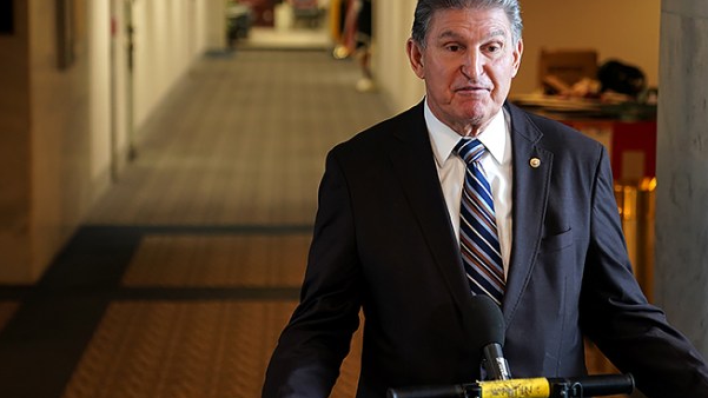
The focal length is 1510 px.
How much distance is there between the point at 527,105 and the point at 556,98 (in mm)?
210

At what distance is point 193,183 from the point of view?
1241cm

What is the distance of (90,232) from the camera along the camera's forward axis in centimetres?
1014

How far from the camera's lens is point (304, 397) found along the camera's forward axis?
2.51 m

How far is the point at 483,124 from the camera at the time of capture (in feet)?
8.62

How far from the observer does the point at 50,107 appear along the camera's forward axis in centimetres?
892

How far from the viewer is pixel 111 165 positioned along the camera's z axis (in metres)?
12.5

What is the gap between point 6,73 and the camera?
26.9 feet

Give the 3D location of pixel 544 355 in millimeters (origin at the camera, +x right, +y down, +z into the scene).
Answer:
(329, 269, 2603)

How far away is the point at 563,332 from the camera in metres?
2.63

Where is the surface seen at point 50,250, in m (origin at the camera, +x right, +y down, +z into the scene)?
(-1.82, 0.31, 9.06)

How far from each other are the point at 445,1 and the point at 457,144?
277 mm

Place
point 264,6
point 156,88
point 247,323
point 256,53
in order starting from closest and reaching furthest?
point 247,323 → point 156,88 → point 256,53 → point 264,6

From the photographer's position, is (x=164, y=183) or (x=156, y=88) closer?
(x=164, y=183)

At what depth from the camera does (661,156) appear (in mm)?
3609

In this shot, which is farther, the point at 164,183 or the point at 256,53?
the point at 256,53

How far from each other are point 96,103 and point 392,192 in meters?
9.06

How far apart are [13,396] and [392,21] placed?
468 inches

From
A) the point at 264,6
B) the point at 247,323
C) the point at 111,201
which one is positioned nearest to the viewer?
the point at 247,323

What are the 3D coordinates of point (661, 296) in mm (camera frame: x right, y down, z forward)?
(731, 231, 3586)

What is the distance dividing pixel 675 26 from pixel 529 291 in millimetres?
1158

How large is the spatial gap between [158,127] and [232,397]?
10.3 metres

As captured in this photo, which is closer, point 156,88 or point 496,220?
point 496,220
